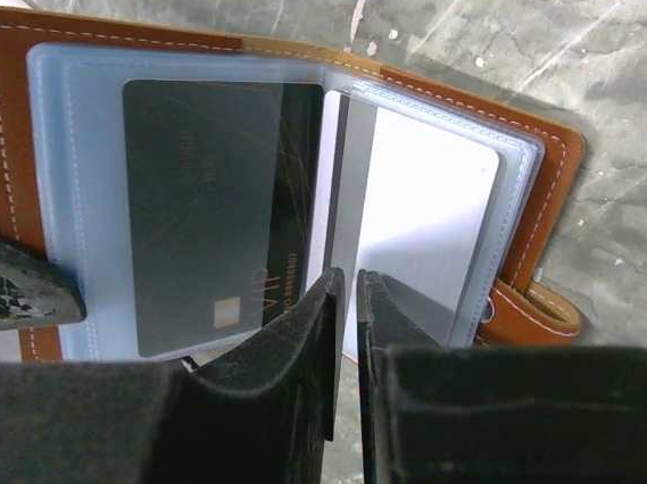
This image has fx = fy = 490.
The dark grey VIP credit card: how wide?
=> 5.7 cm.
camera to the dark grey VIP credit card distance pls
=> 13.5 cm.
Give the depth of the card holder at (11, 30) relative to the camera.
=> 10.2 cm.
